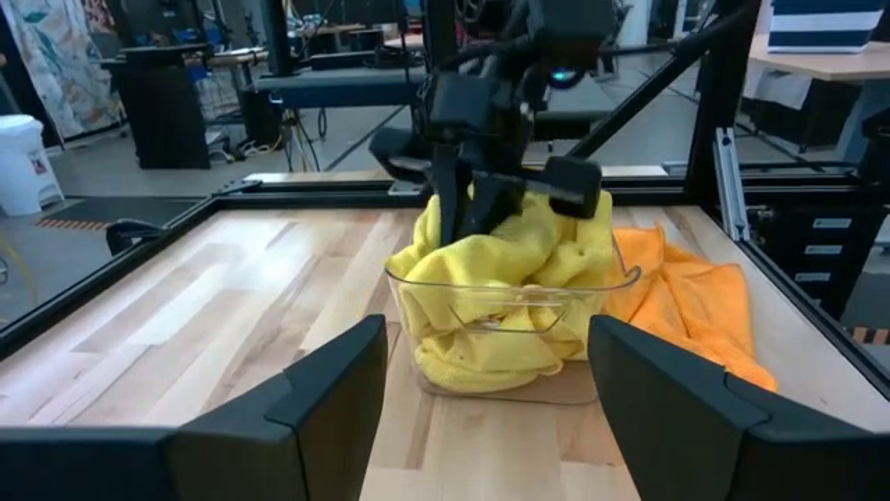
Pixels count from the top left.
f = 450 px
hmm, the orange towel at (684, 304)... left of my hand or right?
right
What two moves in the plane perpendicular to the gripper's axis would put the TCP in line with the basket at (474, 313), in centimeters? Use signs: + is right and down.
0.6, 8.1
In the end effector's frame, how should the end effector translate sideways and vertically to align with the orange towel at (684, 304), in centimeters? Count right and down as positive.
19.6, 12.0
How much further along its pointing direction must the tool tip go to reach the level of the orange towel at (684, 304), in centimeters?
25.9
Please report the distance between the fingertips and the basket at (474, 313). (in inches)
7.3
